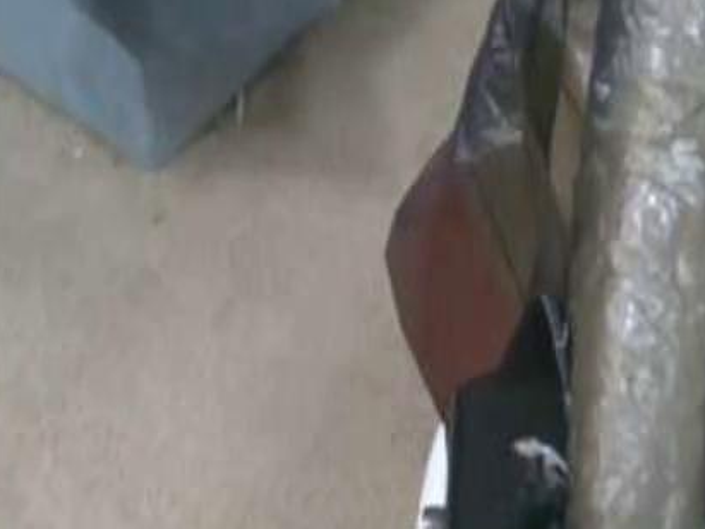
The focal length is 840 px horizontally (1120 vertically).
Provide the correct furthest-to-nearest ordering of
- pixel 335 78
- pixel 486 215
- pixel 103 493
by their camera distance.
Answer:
pixel 335 78, pixel 103 493, pixel 486 215

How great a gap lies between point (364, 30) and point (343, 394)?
0.979 feet

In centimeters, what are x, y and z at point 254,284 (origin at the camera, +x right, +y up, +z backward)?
(-6.5, -1.2, -60.0)

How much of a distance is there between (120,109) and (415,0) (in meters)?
0.287

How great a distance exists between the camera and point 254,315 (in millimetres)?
585

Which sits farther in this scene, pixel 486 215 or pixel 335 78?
pixel 335 78

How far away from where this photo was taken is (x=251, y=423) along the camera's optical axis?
1.768 ft

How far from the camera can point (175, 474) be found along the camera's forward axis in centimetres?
51.8

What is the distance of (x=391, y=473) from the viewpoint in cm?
51.8

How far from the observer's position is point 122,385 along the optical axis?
0.550 meters

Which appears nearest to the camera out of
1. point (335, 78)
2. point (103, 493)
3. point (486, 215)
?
point (486, 215)

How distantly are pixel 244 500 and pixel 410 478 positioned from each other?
0.101 metres

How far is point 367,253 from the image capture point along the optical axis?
620 mm

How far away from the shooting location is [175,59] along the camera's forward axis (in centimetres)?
55.2

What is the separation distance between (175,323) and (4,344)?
104 mm

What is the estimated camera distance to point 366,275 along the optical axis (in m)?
0.608

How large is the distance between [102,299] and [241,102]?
17.8cm

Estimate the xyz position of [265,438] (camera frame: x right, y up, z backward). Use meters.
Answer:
(-0.053, -0.083, -0.534)

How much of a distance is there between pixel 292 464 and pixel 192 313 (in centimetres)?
11.3

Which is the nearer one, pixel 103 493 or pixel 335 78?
pixel 103 493

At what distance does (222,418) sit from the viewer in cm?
54.1

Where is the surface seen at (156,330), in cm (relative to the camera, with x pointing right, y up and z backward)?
(-12.6, -3.4, -57.5)

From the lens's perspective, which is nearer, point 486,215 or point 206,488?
point 486,215
